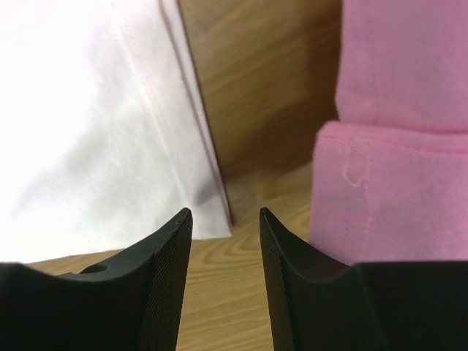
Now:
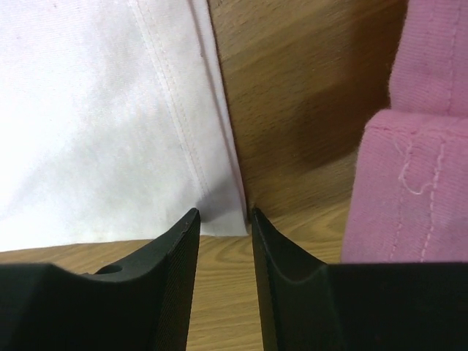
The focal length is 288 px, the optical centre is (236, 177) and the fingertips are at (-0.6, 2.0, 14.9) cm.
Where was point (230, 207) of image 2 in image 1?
[214, 211]
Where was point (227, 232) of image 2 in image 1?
[212, 235]
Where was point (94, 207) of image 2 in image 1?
[87, 219]
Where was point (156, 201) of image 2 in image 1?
[146, 210]
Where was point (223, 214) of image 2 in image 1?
[207, 218]
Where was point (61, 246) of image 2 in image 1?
[54, 259]
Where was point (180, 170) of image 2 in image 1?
[166, 180]
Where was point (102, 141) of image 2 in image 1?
[93, 157]
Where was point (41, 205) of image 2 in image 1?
[36, 218]
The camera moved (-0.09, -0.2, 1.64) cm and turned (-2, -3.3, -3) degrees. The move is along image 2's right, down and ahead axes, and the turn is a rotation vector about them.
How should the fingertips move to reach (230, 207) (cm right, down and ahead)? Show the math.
Same point in image 1: (214, 211)
Lens distortion: small
Without the rotation = (214, 211) rotated by (2, 3.3, 3) degrees = (229, 200)
Disparity in y = 200 - 207 = -7 px, too small to triangulate
Estimated depth: about 14.9 cm
Right of the camera = (x - centre x) * depth / focal length = (230 - 236) * 14.9 / 288 = -0.3 cm
Down from the camera = (y - centre y) * depth / focal length = (207 - 177) * 14.9 / 288 = 1.6 cm
Offset = (right, down, depth) - fingertips = (-0.3, 1.6, 14.9) - (-0.6, 2.0, 14.9) = (0.3, -0.4, 0.0) cm
Between the fingers? yes
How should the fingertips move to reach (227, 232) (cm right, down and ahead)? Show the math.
Same point in image 1: (212, 235)
Lens distortion: small
Without the rotation = (212, 235) rotated by (2, 3.3, 3) degrees = (226, 224)
Disparity in y = 224 - 232 = -8 px, too small to triangulate
Estimated depth: about 15.8 cm
Right of the camera = (x - centre x) * depth / focal length = (227 - 236) * 15.8 / 288 = -0.5 cm
Down from the camera = (y - centre y) * depth / focal length = (232 - 177) * 15.8 / 288 = 3.0 cm
Offset = (right, down, depth) - fingertips = (-0.5, 3.0, 15.8) - (-0.6, 2.0, 14.9) = (0.1, 1.0, 0.9) cm
Between the fingers? maybe
